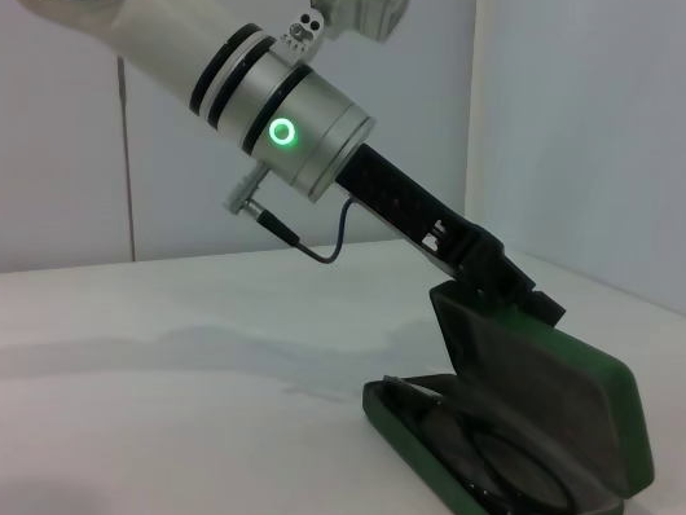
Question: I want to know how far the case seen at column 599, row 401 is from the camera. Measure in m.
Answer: 0.371 meters

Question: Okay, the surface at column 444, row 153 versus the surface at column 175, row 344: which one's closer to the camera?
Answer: the surface at column 175, row 344

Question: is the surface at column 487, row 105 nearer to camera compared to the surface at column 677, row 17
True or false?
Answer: false

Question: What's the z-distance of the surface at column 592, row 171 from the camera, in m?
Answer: 0.788 meters

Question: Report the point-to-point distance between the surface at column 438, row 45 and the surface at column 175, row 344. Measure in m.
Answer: 0.497 meters

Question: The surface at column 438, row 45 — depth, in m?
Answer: 0.908 meters

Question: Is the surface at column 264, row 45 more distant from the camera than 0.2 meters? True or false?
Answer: true

